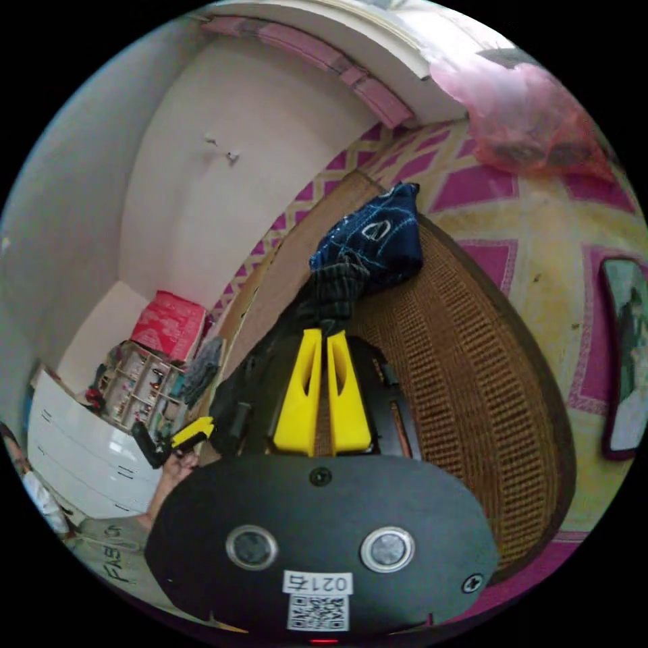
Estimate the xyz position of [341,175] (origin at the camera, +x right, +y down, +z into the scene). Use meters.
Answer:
(0.123, -1.446, 1.467)

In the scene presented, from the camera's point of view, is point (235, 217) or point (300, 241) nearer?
point (300, 241)

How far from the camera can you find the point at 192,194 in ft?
5.186

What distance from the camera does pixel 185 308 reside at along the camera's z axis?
2843mm

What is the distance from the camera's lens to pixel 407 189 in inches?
14.87

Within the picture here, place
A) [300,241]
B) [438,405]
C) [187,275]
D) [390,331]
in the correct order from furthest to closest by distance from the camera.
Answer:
[187,275], [300,241], [390,331], [438,405]

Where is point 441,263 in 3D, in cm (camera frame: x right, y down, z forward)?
(18.8, -11.0, 27.7)

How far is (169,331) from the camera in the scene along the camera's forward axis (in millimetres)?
2569

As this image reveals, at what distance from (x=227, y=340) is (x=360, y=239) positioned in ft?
4.156

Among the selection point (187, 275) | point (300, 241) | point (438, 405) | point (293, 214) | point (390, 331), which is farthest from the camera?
point (187, 275)

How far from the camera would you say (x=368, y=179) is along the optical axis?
0.846m

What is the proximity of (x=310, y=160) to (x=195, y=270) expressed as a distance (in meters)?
2.229

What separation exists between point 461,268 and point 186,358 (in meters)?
3.470

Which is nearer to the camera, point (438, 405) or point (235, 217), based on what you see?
point (438, 405)

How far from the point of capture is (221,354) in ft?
3.615

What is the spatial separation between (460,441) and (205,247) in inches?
116.23

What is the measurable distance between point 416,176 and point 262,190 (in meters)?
1.754

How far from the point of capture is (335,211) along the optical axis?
36.02 inches

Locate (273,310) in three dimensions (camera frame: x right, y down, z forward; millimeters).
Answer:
(-226, -79, 775)

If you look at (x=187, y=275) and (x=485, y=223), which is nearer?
(x=485, y=223)

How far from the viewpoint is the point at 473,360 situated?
0.181m

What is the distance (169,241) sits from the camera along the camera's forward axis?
6.637 ft

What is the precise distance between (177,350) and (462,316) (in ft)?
11.600
